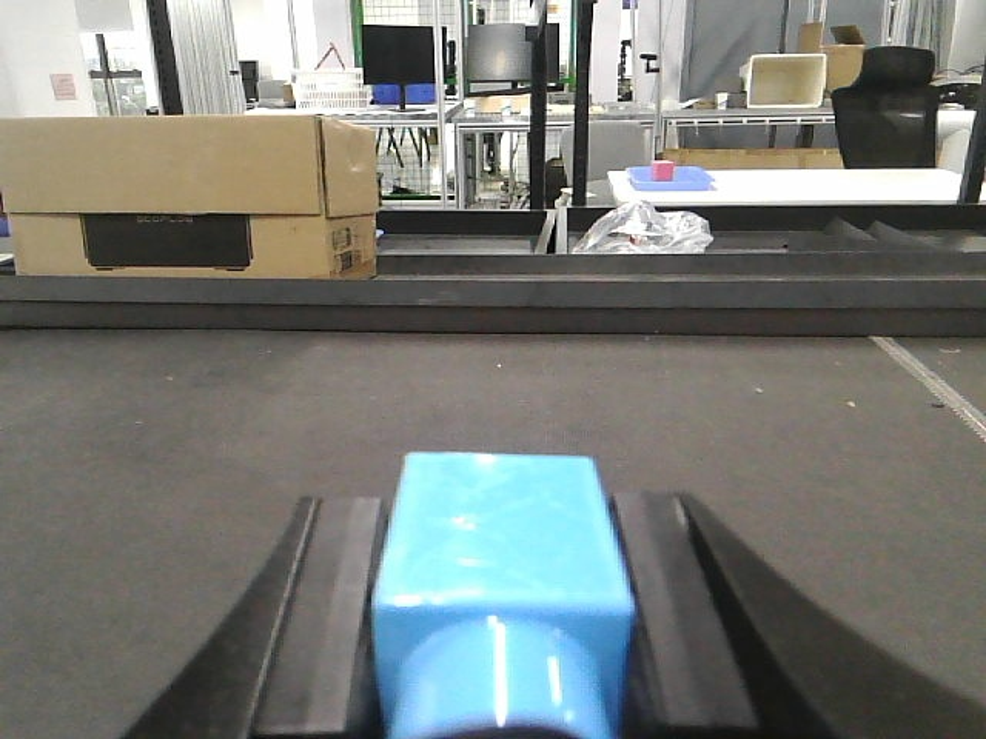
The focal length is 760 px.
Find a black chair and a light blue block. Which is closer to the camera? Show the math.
Black chair: at (885, 110), depth ≈ 256.9 cm
Light blue block: at (501, 579), depth ≈ 8.7 cm
Compare the depths: 8.7 < 256.9
Answer: light blue block
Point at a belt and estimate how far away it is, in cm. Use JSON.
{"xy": [202, 431], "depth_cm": 78.7}
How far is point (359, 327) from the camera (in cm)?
104.1
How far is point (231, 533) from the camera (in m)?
0.623
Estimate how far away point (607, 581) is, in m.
0.087
